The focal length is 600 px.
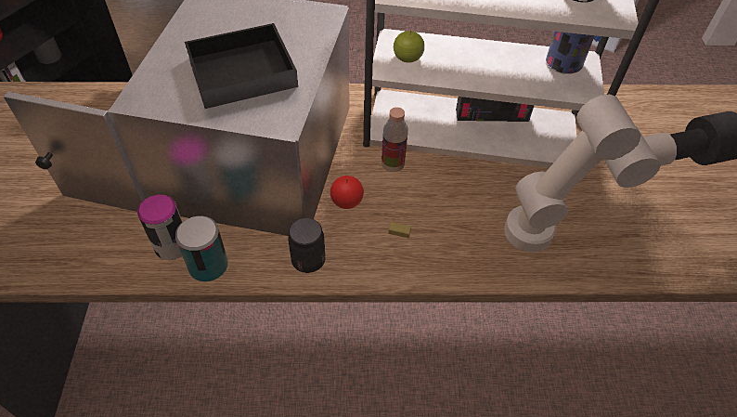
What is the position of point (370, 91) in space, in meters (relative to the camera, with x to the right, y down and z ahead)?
(0.005, -0.233, 1.186)

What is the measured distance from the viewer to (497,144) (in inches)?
51.15

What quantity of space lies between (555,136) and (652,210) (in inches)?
9.95

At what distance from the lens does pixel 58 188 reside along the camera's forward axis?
1.18 meters

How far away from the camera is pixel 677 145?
99.0 cm

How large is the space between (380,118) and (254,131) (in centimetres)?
44.5

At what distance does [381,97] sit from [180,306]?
1018mm

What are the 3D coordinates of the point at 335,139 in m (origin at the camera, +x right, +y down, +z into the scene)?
(-0.071, -0.147, 1.275)

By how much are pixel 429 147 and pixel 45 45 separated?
5.295ft

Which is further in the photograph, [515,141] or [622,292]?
[515,141]

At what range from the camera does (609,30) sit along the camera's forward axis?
3.310 ft

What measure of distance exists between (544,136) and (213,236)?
74.9 cm

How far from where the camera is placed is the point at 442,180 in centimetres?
125.4

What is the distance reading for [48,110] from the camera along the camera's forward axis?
3.260ft

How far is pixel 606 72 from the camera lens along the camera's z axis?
270.4cm

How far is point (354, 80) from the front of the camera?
263.6cm

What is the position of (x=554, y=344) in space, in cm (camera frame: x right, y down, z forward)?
(58.5, 42.6, 187.7)

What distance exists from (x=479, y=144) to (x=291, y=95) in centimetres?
47.2

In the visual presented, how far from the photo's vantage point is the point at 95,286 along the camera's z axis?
1.08 m
